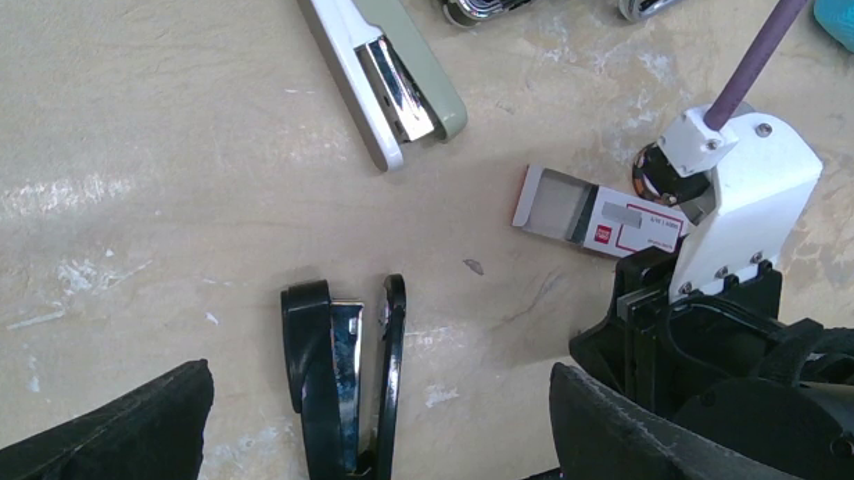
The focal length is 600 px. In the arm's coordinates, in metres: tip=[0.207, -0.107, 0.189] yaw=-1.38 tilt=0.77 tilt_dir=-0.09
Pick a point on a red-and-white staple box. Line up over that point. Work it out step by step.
Red-and-white staple box: at (613, 215)
Going straight down, the gripper lands at: (312, 290)
Gap right in the image ≈ 0.176 m
Gap up in the image ≈ 0.038 m
Image right, in the arm's axes = (cos(yaw), sin(yaw)) = (cos(-1.38), sin(-1.38)) = (0.190, -0.982)
Image up, in the arm's axes = (-sin(yaw), cos(yaw)) = (0.982, 0.190)
Move = gap right × image right + gap up × image up = 0.176 × (0.190, -0.982) + 0.038 × (0.982, 0.190) = (0.071, -0.166) m
Target = tip + move = (0.207, -0.107) + (0.071, -0.166) = (0.278, -0.273) m
Distance to move = √(0.071² + (-0.166)²) = 0.181 m
Lined up to begin with (within 0.02 m)? 0.181 ≥ 0.02, so no
